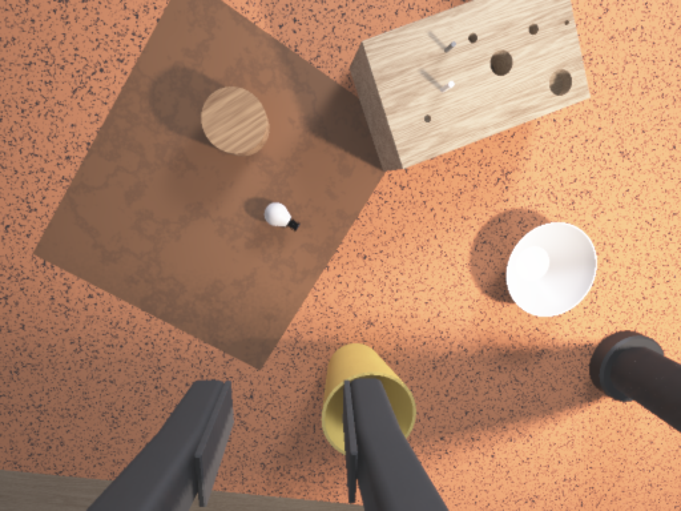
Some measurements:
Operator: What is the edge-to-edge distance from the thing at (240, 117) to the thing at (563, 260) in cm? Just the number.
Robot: 28.1
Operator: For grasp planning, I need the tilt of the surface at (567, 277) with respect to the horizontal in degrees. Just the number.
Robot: 47
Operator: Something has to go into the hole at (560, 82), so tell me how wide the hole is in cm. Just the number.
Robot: 2.2
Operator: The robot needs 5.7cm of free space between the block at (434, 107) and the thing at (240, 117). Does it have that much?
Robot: Yes.
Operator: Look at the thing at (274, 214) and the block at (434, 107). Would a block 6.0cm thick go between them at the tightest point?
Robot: Yes.
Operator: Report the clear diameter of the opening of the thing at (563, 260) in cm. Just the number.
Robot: 10.2
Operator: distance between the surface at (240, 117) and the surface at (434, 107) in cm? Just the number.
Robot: 17.4
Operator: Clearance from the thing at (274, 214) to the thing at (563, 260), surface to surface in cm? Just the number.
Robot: 22.6
